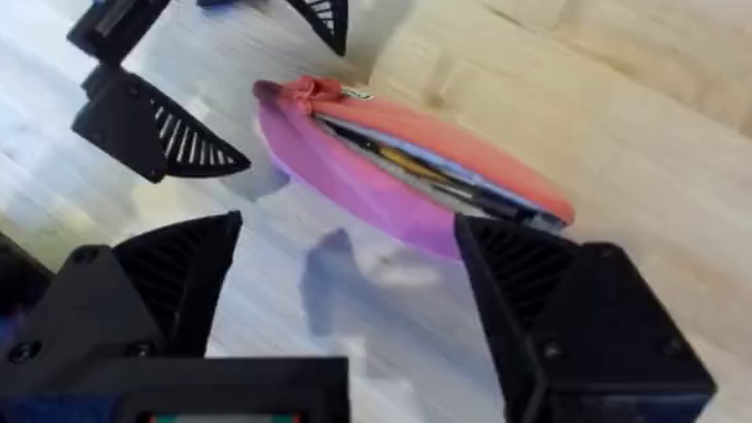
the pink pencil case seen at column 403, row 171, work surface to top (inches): 3.8
